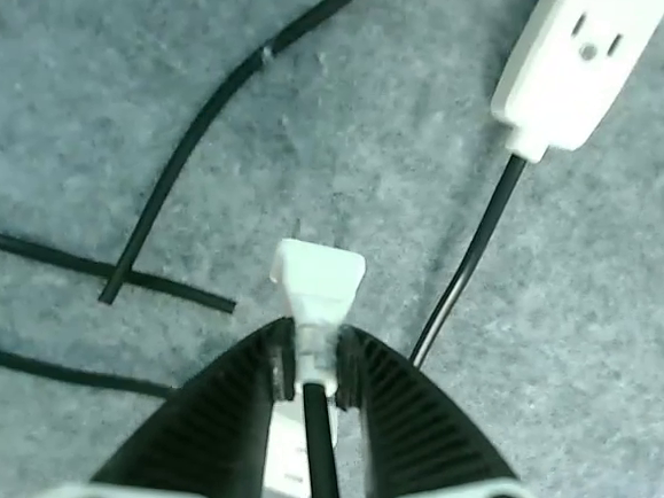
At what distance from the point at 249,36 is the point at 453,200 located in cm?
8.3

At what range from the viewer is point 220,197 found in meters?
0.173

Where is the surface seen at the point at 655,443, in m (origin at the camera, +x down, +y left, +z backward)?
(0.076, -0.127, -0.199)

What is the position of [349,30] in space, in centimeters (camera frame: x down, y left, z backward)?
(-6.7, -0.5, -15.7)

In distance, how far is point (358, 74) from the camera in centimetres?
16.1

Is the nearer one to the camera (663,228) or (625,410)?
(663,228)

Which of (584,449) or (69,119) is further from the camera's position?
(584,449)

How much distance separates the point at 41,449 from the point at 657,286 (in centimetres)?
23.6

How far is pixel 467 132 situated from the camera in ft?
0.544

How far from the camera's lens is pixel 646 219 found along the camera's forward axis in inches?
6.83

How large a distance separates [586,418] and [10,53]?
23.4 centimetres

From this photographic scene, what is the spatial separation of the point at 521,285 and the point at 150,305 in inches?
5.15

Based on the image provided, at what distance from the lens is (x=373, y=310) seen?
0.184 meters

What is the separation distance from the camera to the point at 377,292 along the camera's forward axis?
0.182 meters

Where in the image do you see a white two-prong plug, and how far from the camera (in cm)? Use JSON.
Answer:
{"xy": [318, 278], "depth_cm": 13.5}

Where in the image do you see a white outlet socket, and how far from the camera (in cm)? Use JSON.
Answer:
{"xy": [577, 52], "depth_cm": 14.0}

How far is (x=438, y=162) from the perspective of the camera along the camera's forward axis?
0.169 m

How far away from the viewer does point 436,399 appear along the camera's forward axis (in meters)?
0.099

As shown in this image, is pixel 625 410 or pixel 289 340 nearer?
pixel 289 340
